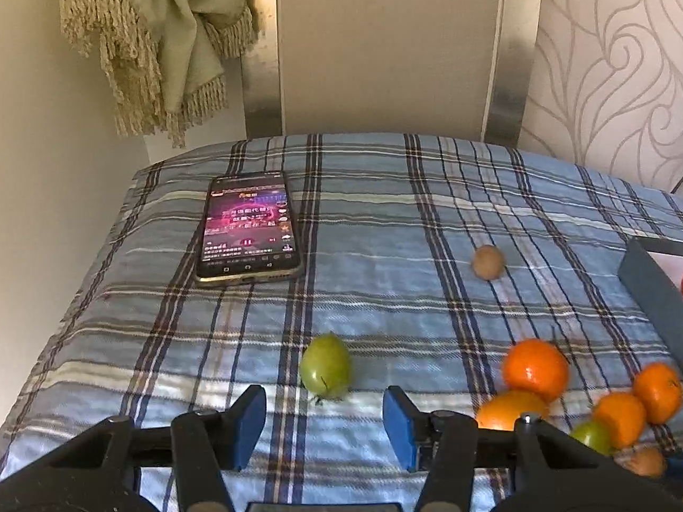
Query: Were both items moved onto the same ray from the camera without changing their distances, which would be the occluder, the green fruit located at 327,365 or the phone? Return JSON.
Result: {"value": "the green fruit"}
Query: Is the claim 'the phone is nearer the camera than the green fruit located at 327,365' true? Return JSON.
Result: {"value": "no"}
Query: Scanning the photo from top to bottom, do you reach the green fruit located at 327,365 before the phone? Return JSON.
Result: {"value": "no"}
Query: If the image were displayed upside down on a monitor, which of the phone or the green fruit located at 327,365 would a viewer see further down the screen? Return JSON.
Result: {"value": "the phone"}
